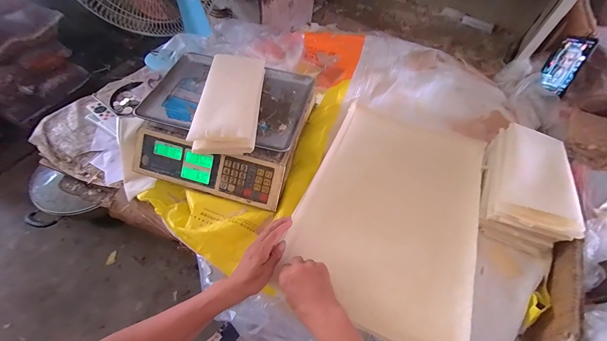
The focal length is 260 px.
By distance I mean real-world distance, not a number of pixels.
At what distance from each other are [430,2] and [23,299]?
189.3cm

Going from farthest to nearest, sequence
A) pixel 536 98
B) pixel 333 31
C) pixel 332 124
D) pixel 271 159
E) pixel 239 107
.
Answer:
pixel 333 31, pixel 536 98, pixel 332 124, pixel 271 159, pixel 239 107

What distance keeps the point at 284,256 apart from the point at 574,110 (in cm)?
84.8

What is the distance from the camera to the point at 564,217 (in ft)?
1.41

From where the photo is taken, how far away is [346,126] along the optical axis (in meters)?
0.64

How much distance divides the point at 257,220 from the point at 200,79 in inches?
14.39

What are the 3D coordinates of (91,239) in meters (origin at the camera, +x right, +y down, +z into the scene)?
(-0.806, 0.263, 0.986)

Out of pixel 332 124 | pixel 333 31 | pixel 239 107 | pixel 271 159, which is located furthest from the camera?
pixel 333 31

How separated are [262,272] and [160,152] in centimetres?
33.9

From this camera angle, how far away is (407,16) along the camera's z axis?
1.06 m

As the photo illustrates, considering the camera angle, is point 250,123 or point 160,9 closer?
point 250,123

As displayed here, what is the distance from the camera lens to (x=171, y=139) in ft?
1.80

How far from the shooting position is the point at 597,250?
440mm

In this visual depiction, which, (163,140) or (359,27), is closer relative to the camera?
(163,140)

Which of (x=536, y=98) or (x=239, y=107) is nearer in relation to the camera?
(x=239, y=107)

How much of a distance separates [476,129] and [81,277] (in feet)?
4.42

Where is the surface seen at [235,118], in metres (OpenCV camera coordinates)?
(-0.120, -0.093, 0.459)

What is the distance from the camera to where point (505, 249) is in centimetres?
51.3

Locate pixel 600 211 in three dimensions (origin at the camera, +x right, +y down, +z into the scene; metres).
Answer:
(0.551, 0.076, 0.480)

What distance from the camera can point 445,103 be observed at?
0.72 metres

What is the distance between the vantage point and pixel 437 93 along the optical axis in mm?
735

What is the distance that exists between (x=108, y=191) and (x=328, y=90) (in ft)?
2.01

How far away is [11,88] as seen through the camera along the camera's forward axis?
109.6 centimetres
